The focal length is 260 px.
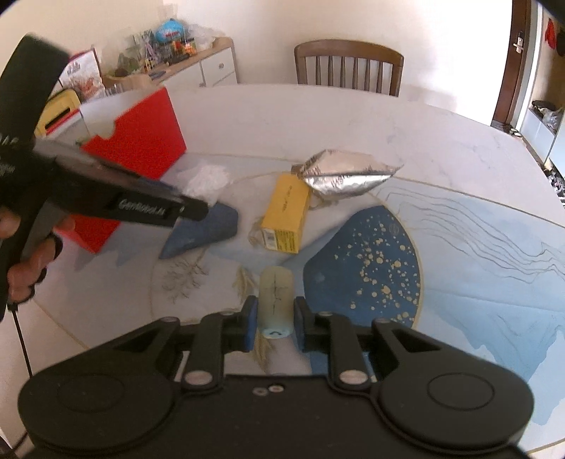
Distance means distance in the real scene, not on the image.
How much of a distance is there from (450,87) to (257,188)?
1165 millimetres

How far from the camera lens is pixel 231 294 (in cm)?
21.1

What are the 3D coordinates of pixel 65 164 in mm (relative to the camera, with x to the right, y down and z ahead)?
(-103, -37, 94)

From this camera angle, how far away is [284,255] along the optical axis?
0.757 feet

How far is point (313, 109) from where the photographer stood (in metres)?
0.415

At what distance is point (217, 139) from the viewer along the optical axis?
37.8 cm

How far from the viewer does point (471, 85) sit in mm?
784

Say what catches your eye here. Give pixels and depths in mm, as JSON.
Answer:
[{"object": "blue painted mat", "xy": [459, 265], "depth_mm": 203}, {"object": "cluttered sideboard", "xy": [200, 56], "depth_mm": 841}, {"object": "pale cream cylinder", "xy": [276, 304], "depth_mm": 141}]

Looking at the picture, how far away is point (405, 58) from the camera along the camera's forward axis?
83.0 centimetres

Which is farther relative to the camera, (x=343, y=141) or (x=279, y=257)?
(x=343, y=141)

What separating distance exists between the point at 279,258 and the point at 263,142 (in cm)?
20.1

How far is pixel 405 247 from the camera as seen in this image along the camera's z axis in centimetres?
22.2

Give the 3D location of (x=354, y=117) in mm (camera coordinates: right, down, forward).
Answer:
(129, -203, 387)

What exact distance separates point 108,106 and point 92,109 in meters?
0.058

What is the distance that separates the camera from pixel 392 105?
0.418 m

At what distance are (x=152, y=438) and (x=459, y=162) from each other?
16.43 inches

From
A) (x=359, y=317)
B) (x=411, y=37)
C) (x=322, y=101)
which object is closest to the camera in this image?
(x=359, y=317)

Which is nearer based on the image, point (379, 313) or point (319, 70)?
point (379, 313)
